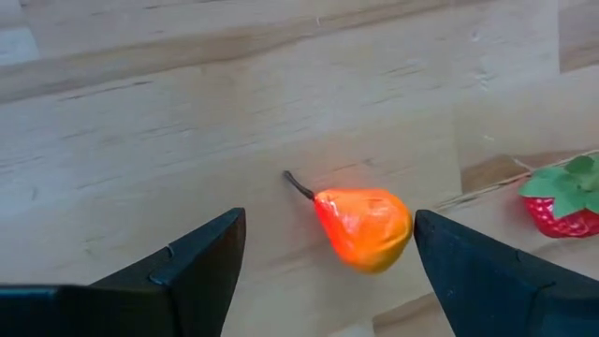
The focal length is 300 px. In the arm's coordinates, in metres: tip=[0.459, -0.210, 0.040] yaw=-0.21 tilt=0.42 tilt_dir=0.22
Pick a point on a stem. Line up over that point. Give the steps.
Stem: at (304, 191)
Going straight down, the gripper lands at: (329, 223)
Error right in the image ≈ -0.003 m
Error up in the image ≈ 0.009 m
Image right, in the arm's axes = (cos(yaw), sin(yaw)) = (cos(-0.21), sin(-0.21)) = (0.978, -0.208)
Image up, in the arm's axes = (-sin(yaw), cos(yaw)) = (0.208, 0.978)
Move = error right * image right + error up * image up = -0.003 * (0.978, -0.208) + 0.009 * (0.208, 0.978) = (-0.001, 0.009) m
New position = tip + move = (0.459, -0.210) + (-0.001, 0.009) = (0.458, -0.201) m
Distance to move = sqrt((-0.001)^2 + 0.009^2) = 0.009 m
Lined up before moving (within 0.02 m)? 0.009 < 0.02, so yes
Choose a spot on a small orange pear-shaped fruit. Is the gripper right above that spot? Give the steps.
Small orange pear-shaped fruit: at (365, 216)
Going straight down, the gripper lands at: (329, 223)
Error right in the image ≈ 0.009 m
Error up in the image ≈ 0.005 m
Image right, in the arm's axes = (cos(yaw), sin(yaw)) = (cos(-0.21), sin(-0.21)) = (0.978, -0.208)
Image up, in the arm's axes = (-sin(yaw), cos(yaw)) = (0.208, 0.978)
Move = error right * image right + error up * image up = 0.009 * (0.978, -0.208) + 0.005 * (0.208, 0.978) = (0.010, 0.003) m
New position = tip + move = (0.459, -0.210) + (0.010, 0.003) = (0.469, -0.207) m
Distance to move = sqrt(0.010^2 + 0.003^2) = 0.010 m
Lined up (within 0.02 m)? 0.010 < 0.02, so yes
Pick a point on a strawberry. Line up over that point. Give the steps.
Strawberry: at (560, 191)
Going straight down, the gripper lands at: (329, 223)
Error right in the image ≈ 0.107 m
Error up in the image ≈ 0.005 m
Image right, in the arm's axes = (cos(yaw), sin(yaw)) = (cos(-0.21), sin(-0.21)) = (0.978, -0.208)
Image up, in the arm's axes = (-sin(yaw), cos(yaw)) = (0.208, 0.978)
Move = error right * image right + error up * image up = 0.107 * (0.978, -0.208) + 0.005 * (0.208, 0.978) = (0.106, -0.017) m
New position = tip + move = (0.459, -0.210) + (0.106, -0.017) = (0.565, -0.227) m
Distance to move = sqrt(0.106^2 + (-0.017)^2) = 0.107 m
Lined up before moving (within 0.02 m)? 0.107 >= 0.02, so no
